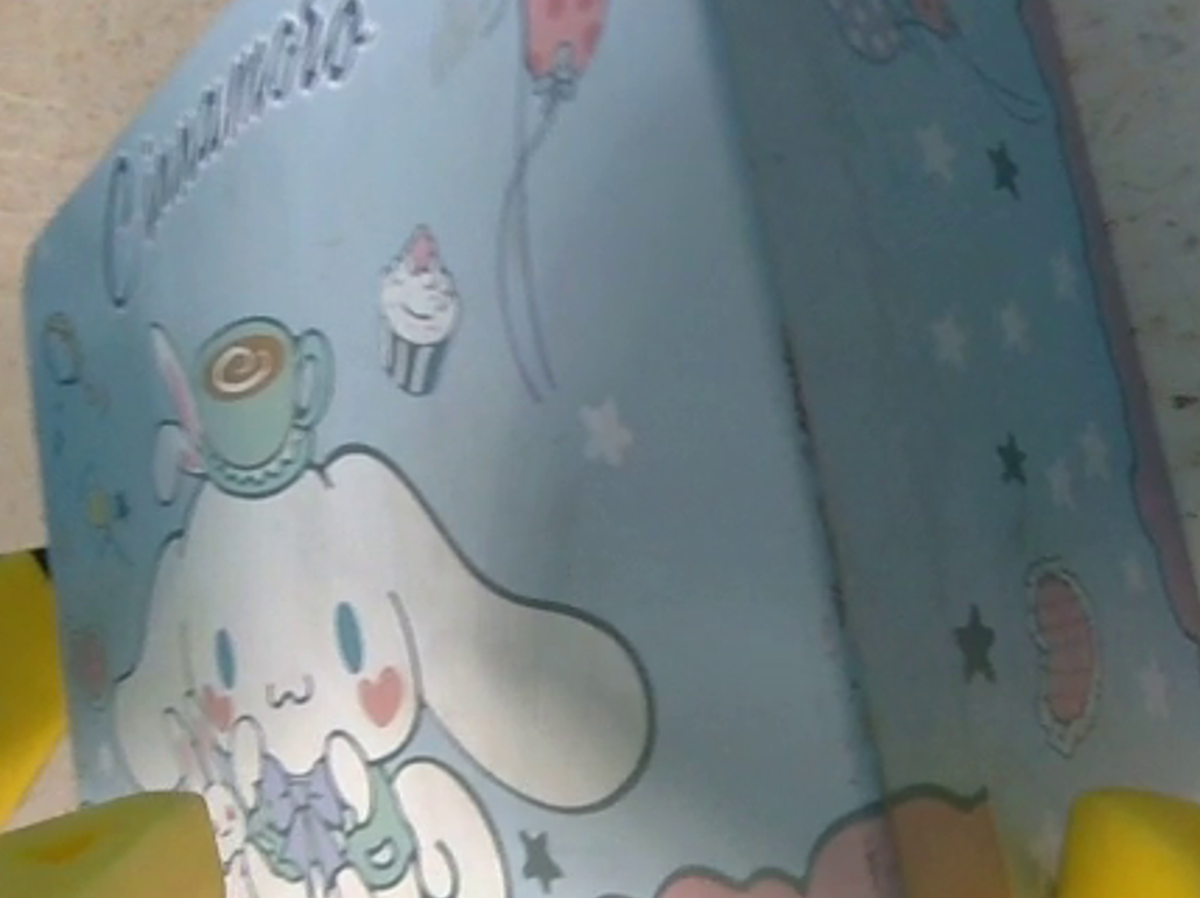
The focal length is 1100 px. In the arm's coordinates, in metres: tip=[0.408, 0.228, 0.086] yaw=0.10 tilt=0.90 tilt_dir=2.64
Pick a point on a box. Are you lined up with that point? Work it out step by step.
Box: pixel (611, 518)
Going straight down, the gripper lands at: (635, 846)
Error right in the picture ≈ 0.000 m
Error up in the picture ≈ 0.028 m
Picture right, in the arm's axes = (cos(yaw), sin(yaw)) = (cos(0.10), sin(0.10)) = (0.995, 0.100)
Picture up, in the arm's axes = (-sin(yaw), cos(yaw)) = (-0.100, 0.995)
Move = error right × picture right + error up × picture up = 0.000 × (0.995, 0.100) + 0.028 × (-0.100, 0.995) = (-0.003, 0.028) m
Target = tip + move = (0.408, 0.228) + (-0.003, 0.028) = (0.405, 0.256) m
Length of the move = √((-0.003)² + 0.028²) = 0.028 m
Lined up (within 0.02 m)? 0.028 ≥ 0.02, so no
